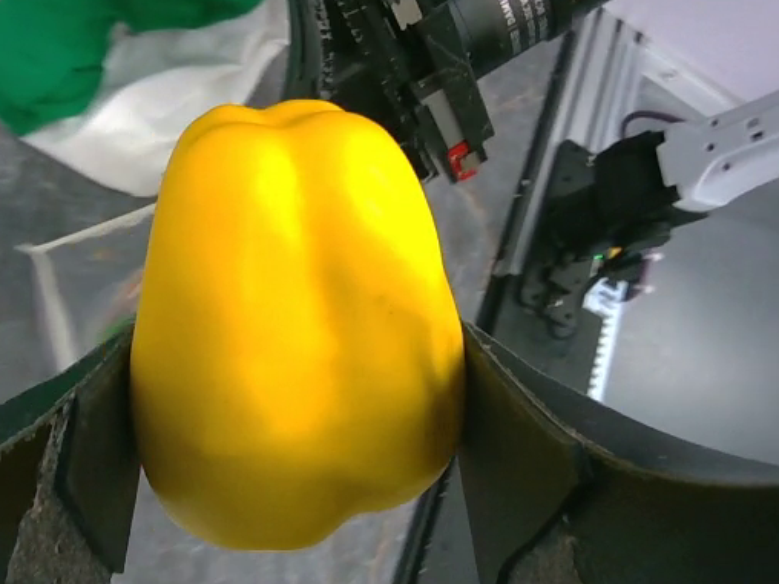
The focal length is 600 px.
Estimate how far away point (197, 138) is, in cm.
11.8
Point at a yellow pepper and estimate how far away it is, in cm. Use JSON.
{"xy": [299, 357], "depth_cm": 10.9}
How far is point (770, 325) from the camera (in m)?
0.669
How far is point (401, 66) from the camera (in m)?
0.196
